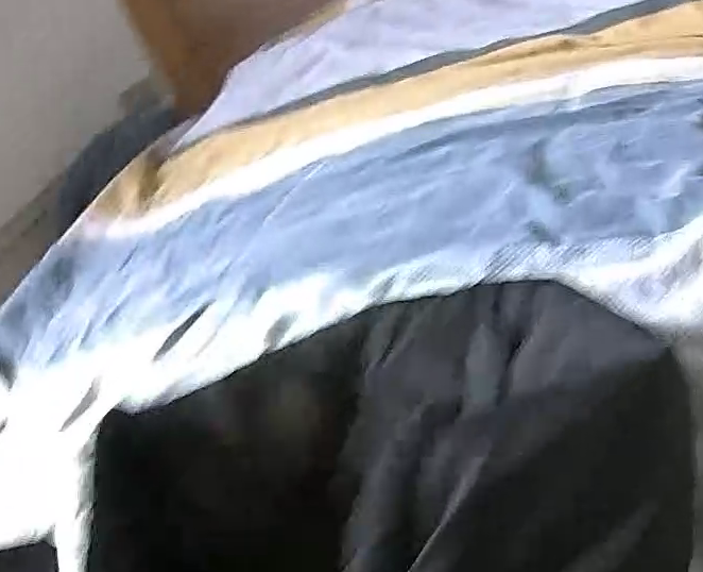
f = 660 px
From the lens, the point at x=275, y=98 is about 1158 mm away.
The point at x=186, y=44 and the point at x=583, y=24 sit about 1048 mm from each other.
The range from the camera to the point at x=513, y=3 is 918 mm.
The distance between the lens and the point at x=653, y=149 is 524 mm.
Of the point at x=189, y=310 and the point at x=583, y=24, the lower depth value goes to the point at x=189, y=310.
